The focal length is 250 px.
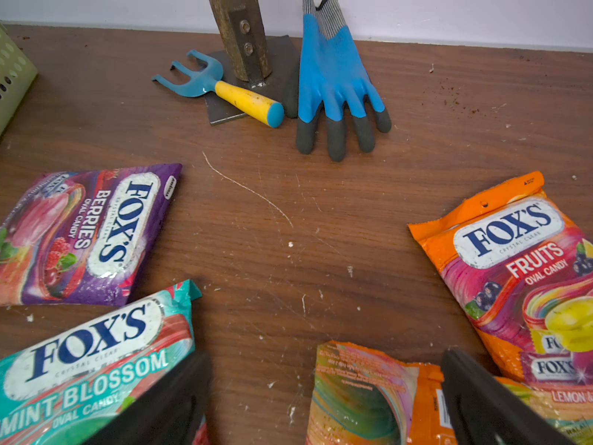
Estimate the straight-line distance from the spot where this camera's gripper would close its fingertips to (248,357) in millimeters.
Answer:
115

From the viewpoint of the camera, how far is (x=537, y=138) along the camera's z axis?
267mm

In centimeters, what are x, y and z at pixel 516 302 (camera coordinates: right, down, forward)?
(16.1, 5.5, 17.0)

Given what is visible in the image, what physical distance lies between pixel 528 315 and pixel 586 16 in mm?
426

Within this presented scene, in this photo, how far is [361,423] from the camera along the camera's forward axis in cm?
14.7

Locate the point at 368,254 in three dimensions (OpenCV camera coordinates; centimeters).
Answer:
(6.6, 2.7, 22.1)

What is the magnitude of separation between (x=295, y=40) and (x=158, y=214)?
1.106 ft

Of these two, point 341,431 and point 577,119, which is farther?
point 577,119

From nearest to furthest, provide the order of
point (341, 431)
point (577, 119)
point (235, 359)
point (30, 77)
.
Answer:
1. point (341, 431)
2. point (235, 359)
3. point (577, 119)
4. point (30, 77)

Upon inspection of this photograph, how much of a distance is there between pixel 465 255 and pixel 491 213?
0.05 meters

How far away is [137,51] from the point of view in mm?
426

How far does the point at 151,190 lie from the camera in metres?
0.25

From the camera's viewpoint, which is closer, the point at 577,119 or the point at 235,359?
the point at 235,359

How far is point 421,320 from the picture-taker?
0.624 feet

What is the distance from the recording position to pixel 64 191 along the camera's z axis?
0.26 m

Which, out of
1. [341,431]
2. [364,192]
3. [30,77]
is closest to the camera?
[341,431]

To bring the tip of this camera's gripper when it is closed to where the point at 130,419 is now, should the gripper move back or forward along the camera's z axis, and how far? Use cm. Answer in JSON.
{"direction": "back", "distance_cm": 2.0}

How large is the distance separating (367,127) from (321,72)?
3.63 inches

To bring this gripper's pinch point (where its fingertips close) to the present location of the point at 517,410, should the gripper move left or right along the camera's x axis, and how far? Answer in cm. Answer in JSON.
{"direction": "right", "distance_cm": 4.6}

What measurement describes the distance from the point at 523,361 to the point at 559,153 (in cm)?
23.6

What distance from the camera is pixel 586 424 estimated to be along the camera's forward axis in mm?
134

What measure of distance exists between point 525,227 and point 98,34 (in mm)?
675

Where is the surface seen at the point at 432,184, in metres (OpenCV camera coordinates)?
(0.143, -0.037, 0.250)

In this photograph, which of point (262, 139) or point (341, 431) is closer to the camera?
point (341, 431)

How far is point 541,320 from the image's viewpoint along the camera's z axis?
161 mm

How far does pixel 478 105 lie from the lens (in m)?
0.30

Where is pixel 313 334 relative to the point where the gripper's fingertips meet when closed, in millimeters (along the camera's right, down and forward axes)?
(6, 31, 100)
